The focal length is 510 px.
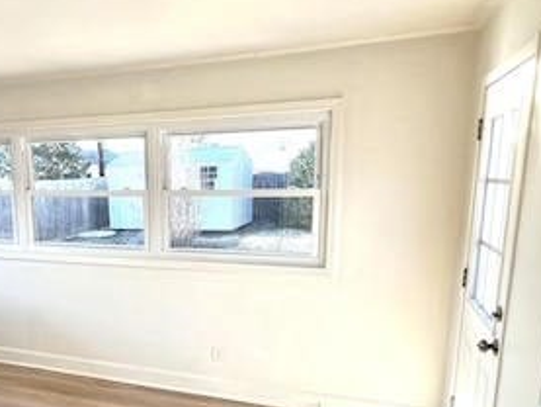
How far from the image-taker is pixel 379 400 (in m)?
3.33

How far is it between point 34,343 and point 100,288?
2.72ft

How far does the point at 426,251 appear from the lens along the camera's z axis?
3.23 metres

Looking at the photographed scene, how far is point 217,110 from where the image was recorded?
3.39m

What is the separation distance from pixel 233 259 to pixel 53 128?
1.68m

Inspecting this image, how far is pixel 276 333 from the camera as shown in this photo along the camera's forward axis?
11.2 feet

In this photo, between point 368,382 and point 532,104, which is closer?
point 532,104

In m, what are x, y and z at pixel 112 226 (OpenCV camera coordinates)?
(-1.23, 0.17, 3.72)

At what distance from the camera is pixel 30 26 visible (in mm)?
2458

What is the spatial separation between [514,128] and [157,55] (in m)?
2.00

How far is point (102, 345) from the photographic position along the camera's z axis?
368cm

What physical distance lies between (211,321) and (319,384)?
825 millimetres

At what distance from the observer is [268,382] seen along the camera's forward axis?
3444mm

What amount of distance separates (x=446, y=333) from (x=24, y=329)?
123 inches

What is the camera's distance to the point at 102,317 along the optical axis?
367 centimetres

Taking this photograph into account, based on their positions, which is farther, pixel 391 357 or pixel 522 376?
pixel 391 357

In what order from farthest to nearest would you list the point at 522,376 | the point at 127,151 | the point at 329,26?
the point at 127,151
the point at 329,26
the point at 522,376

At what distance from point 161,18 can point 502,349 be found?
6.73 ft

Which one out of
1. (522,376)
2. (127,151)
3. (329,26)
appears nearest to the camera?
(522,376)

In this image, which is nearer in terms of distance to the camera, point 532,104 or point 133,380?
point 532,104

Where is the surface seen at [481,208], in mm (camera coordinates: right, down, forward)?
(986, 53, 2801)

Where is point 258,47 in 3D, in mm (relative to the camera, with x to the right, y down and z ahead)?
(-115, -902, 3219)

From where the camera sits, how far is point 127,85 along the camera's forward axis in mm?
3527
